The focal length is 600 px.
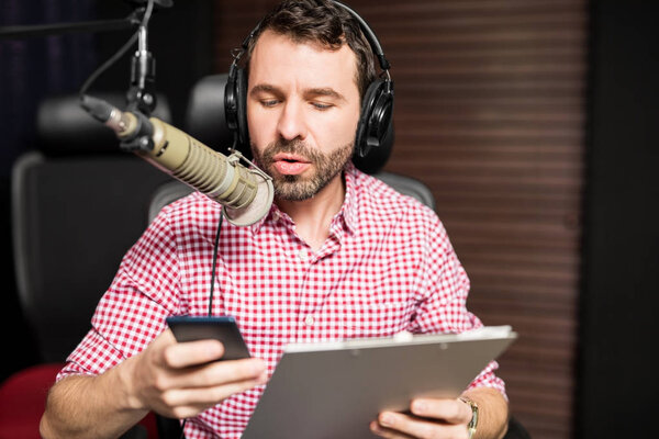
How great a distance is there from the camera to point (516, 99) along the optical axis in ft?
7.12

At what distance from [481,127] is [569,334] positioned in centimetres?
82

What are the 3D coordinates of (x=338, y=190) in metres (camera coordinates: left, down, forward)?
(-0.02, -0.06, 1.21)

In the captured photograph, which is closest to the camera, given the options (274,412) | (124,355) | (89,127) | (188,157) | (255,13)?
(188,157)

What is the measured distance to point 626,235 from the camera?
1.95 m

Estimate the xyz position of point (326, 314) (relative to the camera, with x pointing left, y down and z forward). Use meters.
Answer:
(0.00, 0.17, 1.09)

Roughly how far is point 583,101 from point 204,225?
5.09 feet

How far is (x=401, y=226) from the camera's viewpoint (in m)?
1.19

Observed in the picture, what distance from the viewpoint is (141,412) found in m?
0.81

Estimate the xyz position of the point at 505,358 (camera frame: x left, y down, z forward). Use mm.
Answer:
(-663, 522, 2271)

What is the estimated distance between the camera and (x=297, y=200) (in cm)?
101

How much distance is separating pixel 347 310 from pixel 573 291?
1.36 metres

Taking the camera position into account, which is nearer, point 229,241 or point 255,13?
point 229,241

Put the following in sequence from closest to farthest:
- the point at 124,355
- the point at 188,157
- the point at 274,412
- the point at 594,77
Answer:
the point at 188,157 → the point at 274,412 → the point at 124,355 → the point at 594,77

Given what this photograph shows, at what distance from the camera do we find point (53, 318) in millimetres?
1626

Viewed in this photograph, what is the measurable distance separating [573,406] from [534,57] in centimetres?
126

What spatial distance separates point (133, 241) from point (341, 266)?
89cm

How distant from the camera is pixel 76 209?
174cm

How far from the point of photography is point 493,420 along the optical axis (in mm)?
1008

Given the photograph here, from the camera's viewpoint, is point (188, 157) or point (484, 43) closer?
point (188, 157)

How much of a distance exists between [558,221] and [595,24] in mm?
672

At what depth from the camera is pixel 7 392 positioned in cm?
141
